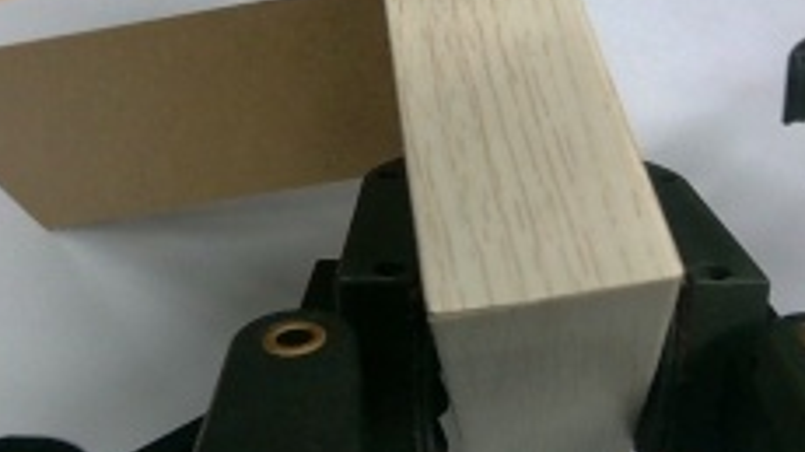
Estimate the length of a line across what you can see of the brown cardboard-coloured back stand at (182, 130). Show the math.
True size ~ 5.8 cm
Opposite edges: (162, 17), (195, 204)
Size in the image = sqrt((195 - 162)**2 + (204 - 17)**2) = 190 px
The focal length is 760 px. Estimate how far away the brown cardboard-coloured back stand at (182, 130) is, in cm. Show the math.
Depth = focal length * true size / size in the image = 760 * 5.8 / 190 = 23.2 cm
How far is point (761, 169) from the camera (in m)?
0.375
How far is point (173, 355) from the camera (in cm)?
24.2
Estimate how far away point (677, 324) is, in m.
0.080
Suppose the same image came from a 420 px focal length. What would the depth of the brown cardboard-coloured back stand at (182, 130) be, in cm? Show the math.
Depth = focal length * true size / size in the image = 420 * 5.8 / 190 = 12.8 cm
